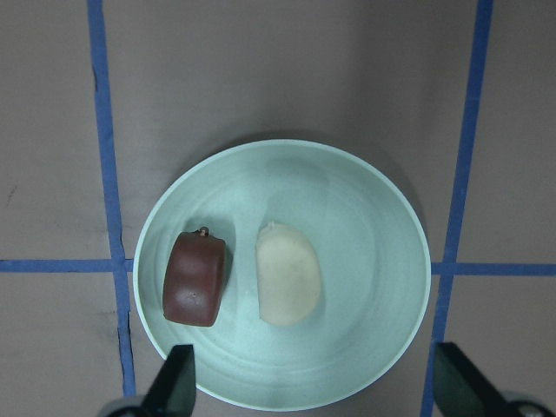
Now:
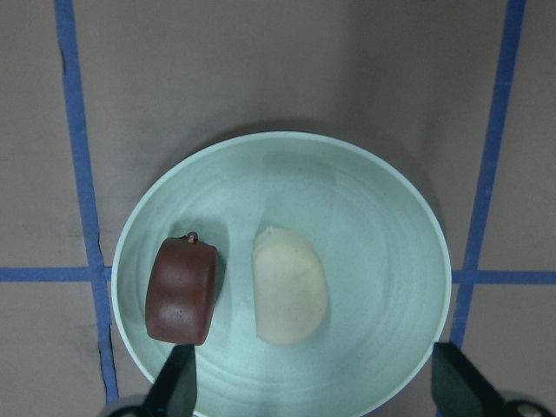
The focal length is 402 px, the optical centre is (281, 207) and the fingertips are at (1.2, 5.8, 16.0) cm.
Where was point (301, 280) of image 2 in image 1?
[298, 268]
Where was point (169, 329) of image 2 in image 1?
[184, 310]
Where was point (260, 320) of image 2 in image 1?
[262, 303]
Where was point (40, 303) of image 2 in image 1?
[67, 292]
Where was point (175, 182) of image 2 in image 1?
[190, 184]
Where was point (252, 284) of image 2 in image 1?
[256, 273]
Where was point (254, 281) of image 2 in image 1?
[257, 269]
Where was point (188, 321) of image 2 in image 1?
[201, 303]
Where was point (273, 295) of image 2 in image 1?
[273, 280]
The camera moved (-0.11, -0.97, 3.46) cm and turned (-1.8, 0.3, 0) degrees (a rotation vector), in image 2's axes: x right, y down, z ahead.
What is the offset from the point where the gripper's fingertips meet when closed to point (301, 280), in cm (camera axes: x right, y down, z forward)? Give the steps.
In image 1: (298, 268)
Lens distortion: small
Corrected for the turn = (298, 268) rotated by (1.8, -0.3, 0) degrees = (296, 255)
Parallax in y = 255 − 280 = -25 px
Pixels from centre = 255 − 207 = 48 px
Depth = (focal length × move down − pixels from centre × move ahead) / parallax = (402 × (-0.97) − 48 × 3.46) / (-25) = (-389.94 − 166.08) / (-25) = -556.02 / (-25) = 22.2 cm
Right of the camera = (x − centre x) × depth / focal length = (301 − 281) × 22.2 / 402 = 1.1 cm
Down from the camera = (y − centre y) × depth / focal length = (280 − 207) × 22.2 / 402 = 4.0 cm
From the fingertips = (right, down, depth) − fingertips = (1.1, 4.0, 22.2) − (1.2, 5.8, 16.0) = (-0.1, -1.8, 6.2) cm
Would closing now pinch that exact spot? no
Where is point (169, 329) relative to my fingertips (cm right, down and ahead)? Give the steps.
In image 1: (184, 310)
Lens distortion: small
Corrected for the turn = (184, 310) rotated by (1.8, -0.3, 0) degrees = (183, 297)
Parallax in y = 297 − 329 = -32 px
Pixels from centre = 297 − 207 = 90 px
Depth = (focal length × move down − pixels from centre × move ahead) / parallax = (402 × (-0.97) − 90 × 3.46) / (-32) = (-389.94 − 311.4) / (-32) = -701.34 / (-32) = 21.9 cm
Right of the camera = (x − centre x) × depth / focal length = (169 − 281) × 21.9 / 402 = -6.1 cm
Down from the camera = (y − centre y) × depth / focal length = (329 − 207) × 21.9 / 402 = 6.6 cm
From the fingertips = (right, down, depth) − fingertips = (-6.1, 6.6, 21.9) − (1.2, 5.8, 16.0) = (-7.3, 0.8, 5.9) cm
Would closing now pinch that exact spot? no
